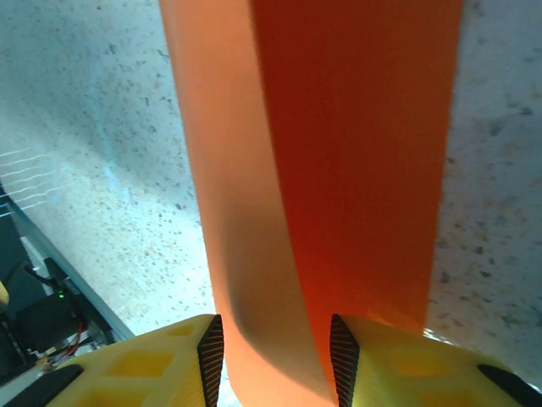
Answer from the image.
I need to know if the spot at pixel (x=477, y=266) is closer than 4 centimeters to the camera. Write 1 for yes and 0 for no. 0
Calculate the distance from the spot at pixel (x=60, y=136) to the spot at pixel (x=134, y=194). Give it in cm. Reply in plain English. As the crow flies, the spot at pixel (x=60, y=136) to the spot at pixel (x=134, y=194) is 10.3 centimeters.
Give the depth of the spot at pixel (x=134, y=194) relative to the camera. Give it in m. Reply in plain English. The spot at pixel (x=134, y=194) appears at a camera distance of 0.189 meters.
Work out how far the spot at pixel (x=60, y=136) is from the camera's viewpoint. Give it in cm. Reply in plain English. The distance from the camera to the spot at pixel (x=60, y=136) is 24.1 centimeters.
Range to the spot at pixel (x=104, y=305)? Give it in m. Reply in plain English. The estimated depth of the spot at pixel (x=104, y=305) from the camera is 0.369 meters.
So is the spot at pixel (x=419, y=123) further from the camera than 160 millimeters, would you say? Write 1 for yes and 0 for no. 0
